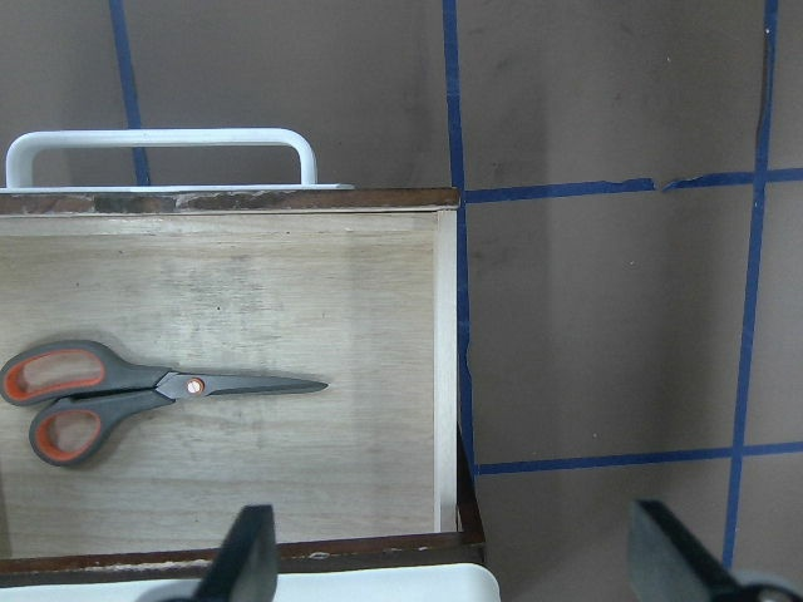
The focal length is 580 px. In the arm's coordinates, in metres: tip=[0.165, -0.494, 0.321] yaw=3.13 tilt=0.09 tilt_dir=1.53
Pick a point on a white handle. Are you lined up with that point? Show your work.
White handle: pixel (29, 144)
Spot straight below the gripper: (424, 333)
Offset right in the image ~ -0.214 m
Offset up in the image ~ 0.117 m
Image right, in the arm's axes = (cos(yaw), sin(yaw)) = (cos(3.13), sin(3.13)) = (-1.000, 0.012)
Image up, in the arm's axes = (-sin(yaw), cos(yaw)) = (-0.012, -1.000)
Move = offset right * image right + offset up * image up = -0.214 * (-1.000, 0.012) + 0.117 * (-0.012, -1.000) = (0.213, -0.120) m
Goal = tip + move = (0.165, -0.494) + (0.213, -0.120) = (0.378, -0.614) m
Distance to move = sqrt(0.213**2 + (-0.120)**2) = 0.244 m
Lined up (within 0.02 m)? 0.244 >= 0.02, so no
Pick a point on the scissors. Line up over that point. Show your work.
Scissors: pixel (98, 389)
Spot straight below the gripper: (424, 333)
Offset right in the image ~ -0.200 m
Offset up in the image ~ -0.027 m
Image right, in the arm's axes = (cos(yaw), sin(yaw)) = (cos(3.13), sin(3.13)) = (-1.000, 0.012)
Image up, in the arm's axes = (-sin(yaw), cos(yaw)) = (-0.012, -1.000)
Move = offset right * image right + offset up * image up = -0.200 * (-1.000, 0.012) + (-0.027) * (-0.012, -1.000) = (0.200, 0.025) m
Goal = tip + move = (0.165, -0.494) + (0.200, 0.025) = (0.365, -0.469) m
Distance to move = sqrt(0.200**2 + 0.025**2) = 0.202 m
Lined up already (within 0.02 m)? 0.202 >= 0.02, so no
